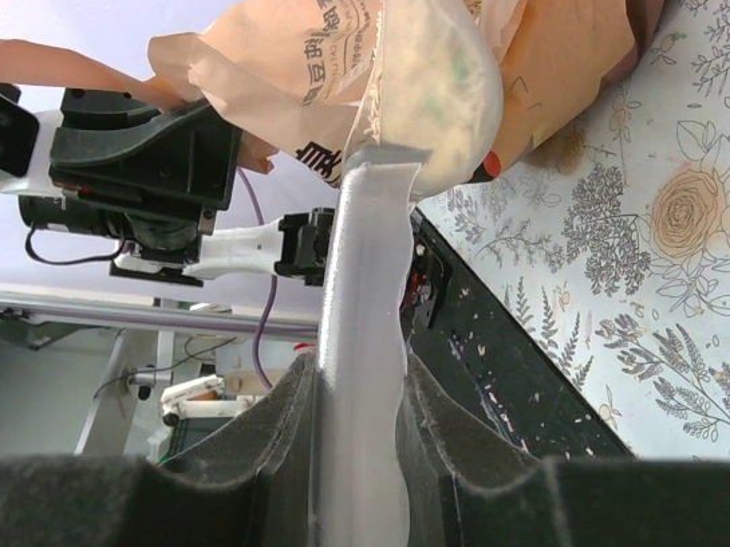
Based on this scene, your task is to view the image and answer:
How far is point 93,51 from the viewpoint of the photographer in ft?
2.452

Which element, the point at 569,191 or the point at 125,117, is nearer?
the point at 125,117

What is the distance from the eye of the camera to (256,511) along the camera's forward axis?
58 millimetres

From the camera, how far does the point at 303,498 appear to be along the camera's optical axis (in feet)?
0.320

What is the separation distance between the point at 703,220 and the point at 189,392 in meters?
1.493

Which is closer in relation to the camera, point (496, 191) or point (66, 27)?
point (496, 191)

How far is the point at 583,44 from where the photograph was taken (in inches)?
9.75

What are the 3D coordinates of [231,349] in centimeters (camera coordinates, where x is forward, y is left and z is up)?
(114.7, 29.3, -16.6)

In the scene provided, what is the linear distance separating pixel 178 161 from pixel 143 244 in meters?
0.160

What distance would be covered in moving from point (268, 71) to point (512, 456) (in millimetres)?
200

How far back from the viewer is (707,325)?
0.698 ft

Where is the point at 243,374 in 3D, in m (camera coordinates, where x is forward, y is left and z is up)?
(1.147, 0.267, -0.222)

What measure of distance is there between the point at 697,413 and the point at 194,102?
0.274 m

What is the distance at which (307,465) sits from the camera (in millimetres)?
104

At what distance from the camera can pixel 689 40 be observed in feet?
0.801

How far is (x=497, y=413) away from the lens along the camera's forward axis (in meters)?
0.379

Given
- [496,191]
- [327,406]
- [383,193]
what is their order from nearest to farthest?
[327,406] < [383,193] < [496,191]

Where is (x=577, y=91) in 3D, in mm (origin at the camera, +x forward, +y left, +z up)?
(265, -106, 91)

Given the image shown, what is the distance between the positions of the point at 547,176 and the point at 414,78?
0.733ft

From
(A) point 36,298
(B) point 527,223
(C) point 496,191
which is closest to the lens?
(B) point 527,223

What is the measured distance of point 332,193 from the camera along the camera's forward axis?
0.885 m

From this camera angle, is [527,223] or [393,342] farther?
[527,223]

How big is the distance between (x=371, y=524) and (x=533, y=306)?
0.838ft
